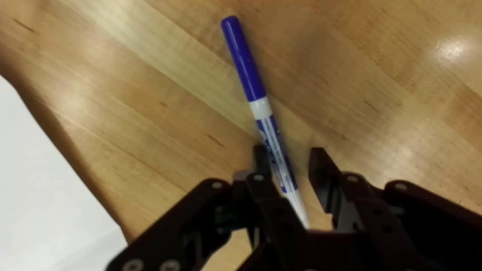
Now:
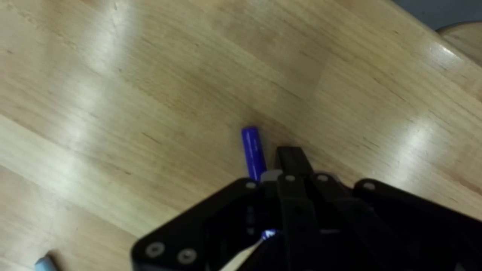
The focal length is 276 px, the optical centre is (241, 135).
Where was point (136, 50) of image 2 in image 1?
[372, 19]
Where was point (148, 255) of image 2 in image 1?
on the gripper
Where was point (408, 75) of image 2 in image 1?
out of view
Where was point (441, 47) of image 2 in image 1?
out of view
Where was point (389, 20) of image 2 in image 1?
out of view
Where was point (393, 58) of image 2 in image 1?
out of view
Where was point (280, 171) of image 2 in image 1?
on the gripper
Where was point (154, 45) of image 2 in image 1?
[390, 16]
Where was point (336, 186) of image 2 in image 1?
on the gripper
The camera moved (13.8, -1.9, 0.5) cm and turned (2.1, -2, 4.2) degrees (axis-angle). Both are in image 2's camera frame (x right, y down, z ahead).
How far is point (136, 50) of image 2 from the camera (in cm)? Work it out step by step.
Same point in image 1: (372, 19)
Lens distortion: small
Corrected for the turn = (372, 19) rotated by (-2.1, 2, -4.2) degrees = (373, 19)
Shift in x = 373 - 136 = 237 px
Pixels from centre = 373 - 241 = 132 px
Depth = (focal length * move right - pixels from centre * move ahead) / shift = (276 * 13.8 - 132 * 0.5) / 237 = (3808.8 - 66) / 237 = 3742.8 / 237 = 15.8 cm
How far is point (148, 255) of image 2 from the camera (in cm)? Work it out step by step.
Same point in image 1: it moves with the camera, so can't triangulate
Estimated depth: about 8.1 cm
